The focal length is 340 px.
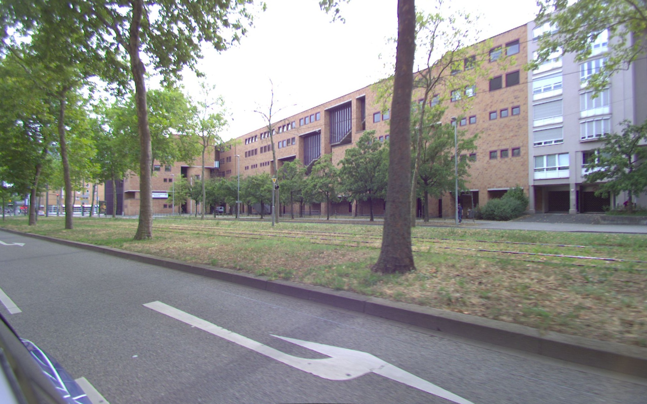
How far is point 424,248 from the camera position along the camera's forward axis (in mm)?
10740

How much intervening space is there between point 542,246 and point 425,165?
815 inches

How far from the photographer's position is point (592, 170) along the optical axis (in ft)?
92.2

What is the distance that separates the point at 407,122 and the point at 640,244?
34.6 ft

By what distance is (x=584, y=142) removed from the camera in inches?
1247

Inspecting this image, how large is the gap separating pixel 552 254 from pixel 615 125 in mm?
29954

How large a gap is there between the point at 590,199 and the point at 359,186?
33167mm

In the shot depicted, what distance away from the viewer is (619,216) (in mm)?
25226

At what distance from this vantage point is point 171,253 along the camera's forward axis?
954 centimetres

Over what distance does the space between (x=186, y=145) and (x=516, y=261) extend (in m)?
33.4

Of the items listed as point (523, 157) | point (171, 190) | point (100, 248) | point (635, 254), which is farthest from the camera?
point (171, 190)

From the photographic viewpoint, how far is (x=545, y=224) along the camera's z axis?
28.6 m

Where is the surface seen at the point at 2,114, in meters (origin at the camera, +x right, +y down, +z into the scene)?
(-20.40, -5.42, 21.70)

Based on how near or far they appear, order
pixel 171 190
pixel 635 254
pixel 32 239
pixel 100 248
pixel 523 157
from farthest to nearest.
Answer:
1. pixel 171 190
2. pixel 523 157
3. pixel 32 239
4. pixel 100 248
5. pixel 635 254

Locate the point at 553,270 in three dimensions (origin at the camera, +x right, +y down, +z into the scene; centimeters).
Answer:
(437, 126, 626)

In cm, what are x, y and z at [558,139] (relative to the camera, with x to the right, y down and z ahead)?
(2388, -593, 3346)

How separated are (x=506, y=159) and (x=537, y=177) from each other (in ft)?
11.9

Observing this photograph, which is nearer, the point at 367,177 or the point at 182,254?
the point at 182,254

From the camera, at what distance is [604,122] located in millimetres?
30392

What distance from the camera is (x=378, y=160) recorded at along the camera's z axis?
33292 millimetres

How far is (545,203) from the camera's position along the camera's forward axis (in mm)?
37340

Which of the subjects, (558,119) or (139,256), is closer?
(139,256)
